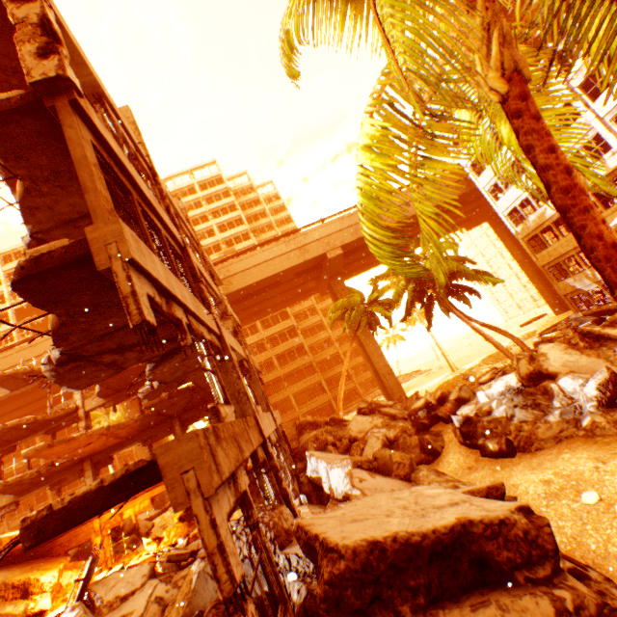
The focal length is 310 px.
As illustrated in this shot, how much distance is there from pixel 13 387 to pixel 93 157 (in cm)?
2129

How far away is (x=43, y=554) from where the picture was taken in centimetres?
1526

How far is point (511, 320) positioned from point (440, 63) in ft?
260

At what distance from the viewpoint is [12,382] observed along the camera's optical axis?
59.7ft

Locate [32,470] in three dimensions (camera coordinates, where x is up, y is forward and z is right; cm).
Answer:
(-824, 1566, -1402)

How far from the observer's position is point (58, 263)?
4.00 m

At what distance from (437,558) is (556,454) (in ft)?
19.4

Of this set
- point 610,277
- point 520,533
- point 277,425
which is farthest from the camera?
point 277,425

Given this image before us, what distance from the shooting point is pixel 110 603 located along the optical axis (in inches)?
321

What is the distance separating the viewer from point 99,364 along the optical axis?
730 cm

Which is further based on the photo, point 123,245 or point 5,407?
point 5,407

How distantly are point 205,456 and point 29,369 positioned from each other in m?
21.3

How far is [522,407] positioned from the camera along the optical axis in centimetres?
971

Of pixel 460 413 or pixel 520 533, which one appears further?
pixel 460 413

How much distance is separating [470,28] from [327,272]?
30.6m

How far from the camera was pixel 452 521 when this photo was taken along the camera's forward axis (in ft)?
13.5

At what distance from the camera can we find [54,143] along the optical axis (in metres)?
5.41

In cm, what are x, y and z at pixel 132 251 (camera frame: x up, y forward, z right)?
(76, 411, -235)

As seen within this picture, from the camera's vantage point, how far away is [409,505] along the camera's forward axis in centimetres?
497

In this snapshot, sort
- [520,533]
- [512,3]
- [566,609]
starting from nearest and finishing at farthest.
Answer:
1. [566,609]
2. [520,533]
3. [512,3]

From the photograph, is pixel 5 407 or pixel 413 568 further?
pixel 5 407

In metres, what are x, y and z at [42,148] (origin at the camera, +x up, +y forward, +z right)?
(2.78, 5.37, -4.62)

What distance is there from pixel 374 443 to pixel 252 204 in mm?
53805
